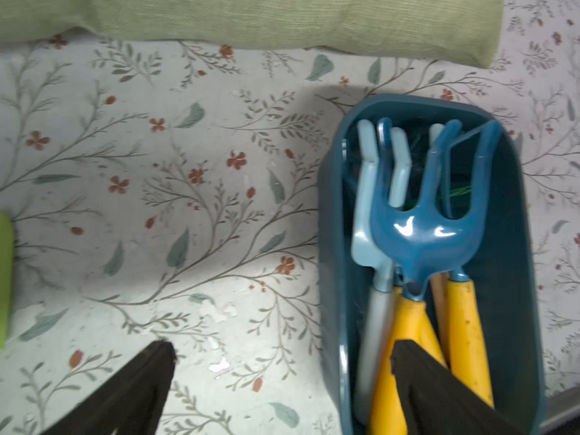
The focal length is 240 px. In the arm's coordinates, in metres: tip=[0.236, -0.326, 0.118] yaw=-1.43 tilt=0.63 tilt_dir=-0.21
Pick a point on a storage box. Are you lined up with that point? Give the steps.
Storage box: pixel (512, 301)
Going straight down, the gripper lands at: (257, 298)
Gap right in the image ≈ 0.205 m
Gap up in the image ≈ -0.004 m
Image right, in the arm's axes = (cos(yaw), sin(yaw)) = (cos(-1.43), sin(-1.43)) = (0.140, -0.990)
Image up, in the arm's axes = (-sin(yaw), cos(yaw)) = (0.990, 0.140)
Move = gap right × image right + gap up × image up = 0.205 × (0.140, -0.990) + (-0.004) × (0.990, 0.140) = (0.025, -0.204) m
Target = tip + move = (0.236, -0.326) + (0.025, -0.204) = (0.261, -0.530) m
Length of the move = √(0.025² + (-0.204)²) = 0.206 m
Lined up (within 0.02 m)? 0.206 ≥ 0.02, so no
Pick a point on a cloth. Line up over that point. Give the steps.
Cloth: pixel (184, 188)
Going straight down, the gripper lands at: (257, 298)
Gap right in the image ≈ -0.059 m
Gap up in the image ≈ 0.082 m
Image right, in the arm's axes = (cos(yaw), sin(yaw)) = (cos(-1.43), sin(-1.43)) = (0.140, -0.990)
Image up, in the arm's axes = (-sin(yaw), cos(yaw)) = (0.990, 0.140)
Move = gap right × image right + gap up × image up = -0.059 × (0.140, -0.990) + 0.082 × (0.990, 0.140) = (0.073, 0.070) m
Target = tip + move = (0.236, -0.326) + (0.073, 0.070) = (0.309, -0.256) m
Length of the move = √(0.073² + 0.070²) = 0.101 m
Already lined up (within 0.02 m)? 0.101 ≥ 0.02, so no
